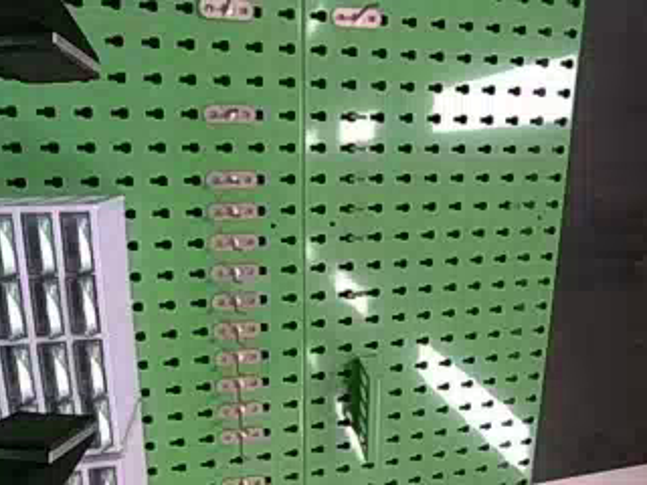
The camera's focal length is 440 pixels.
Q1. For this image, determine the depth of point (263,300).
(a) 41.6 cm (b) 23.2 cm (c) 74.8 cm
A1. (c) 74.8 cm

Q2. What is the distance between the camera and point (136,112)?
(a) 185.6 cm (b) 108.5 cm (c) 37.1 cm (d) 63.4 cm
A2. (d) 63.4 cm

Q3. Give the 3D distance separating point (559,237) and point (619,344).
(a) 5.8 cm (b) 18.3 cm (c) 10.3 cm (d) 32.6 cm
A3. (d) 32.6 cm

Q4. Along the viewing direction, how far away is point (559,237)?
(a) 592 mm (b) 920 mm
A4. (b) 920 mm

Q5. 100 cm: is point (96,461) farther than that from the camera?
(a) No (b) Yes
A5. (a) No

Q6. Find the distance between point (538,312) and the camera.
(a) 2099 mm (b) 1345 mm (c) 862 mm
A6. (c) 862 mm

